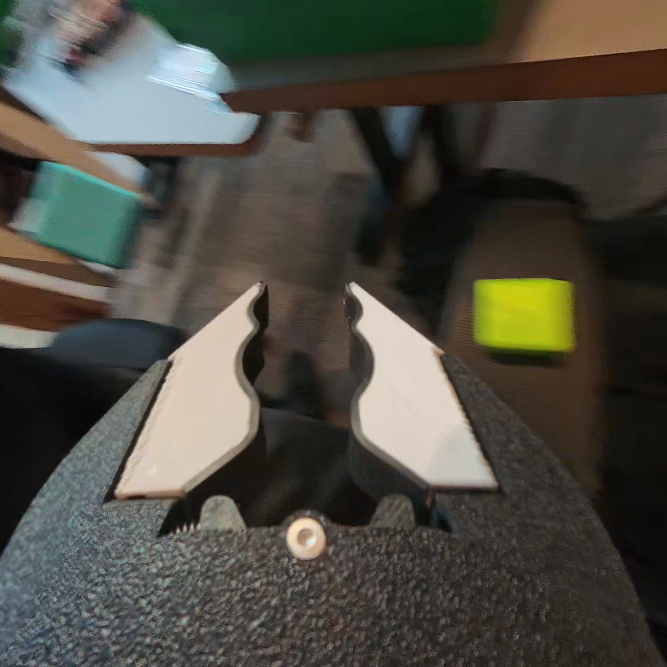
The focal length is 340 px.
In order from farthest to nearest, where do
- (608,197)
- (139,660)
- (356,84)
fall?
(608,197) → (356,84) → (139,660)

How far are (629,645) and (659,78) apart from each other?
0.935 feet

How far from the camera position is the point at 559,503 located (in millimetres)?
65

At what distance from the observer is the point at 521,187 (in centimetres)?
52.2

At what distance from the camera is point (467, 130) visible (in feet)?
3.224

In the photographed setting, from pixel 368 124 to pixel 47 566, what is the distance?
96.3 cm

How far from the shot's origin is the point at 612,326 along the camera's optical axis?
0.395m

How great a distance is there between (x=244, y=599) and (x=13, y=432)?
0.268 metres

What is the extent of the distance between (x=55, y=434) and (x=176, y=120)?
1.476 feet

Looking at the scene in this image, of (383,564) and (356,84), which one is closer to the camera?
(383,564)

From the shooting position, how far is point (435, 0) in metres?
0.202

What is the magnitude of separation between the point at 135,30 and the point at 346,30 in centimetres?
57.1

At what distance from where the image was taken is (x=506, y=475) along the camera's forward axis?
2.72 inches

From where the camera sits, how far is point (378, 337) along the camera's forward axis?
4.11 inches

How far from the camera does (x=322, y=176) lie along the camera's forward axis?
1.171 metres

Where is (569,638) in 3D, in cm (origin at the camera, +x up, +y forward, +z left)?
(-3.8, 4.6, -2.9)

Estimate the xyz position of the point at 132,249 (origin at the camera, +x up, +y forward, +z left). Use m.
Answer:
(0.047, 0.180, 0.113)

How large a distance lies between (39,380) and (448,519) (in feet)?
1.041

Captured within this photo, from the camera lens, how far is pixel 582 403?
0.227m

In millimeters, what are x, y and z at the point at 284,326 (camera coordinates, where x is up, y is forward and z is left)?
(29, 1141, 170)

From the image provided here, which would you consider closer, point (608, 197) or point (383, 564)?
point (383, 564)

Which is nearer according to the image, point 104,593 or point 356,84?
point 104,593

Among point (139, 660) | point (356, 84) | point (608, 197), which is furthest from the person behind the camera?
point (608, 197)
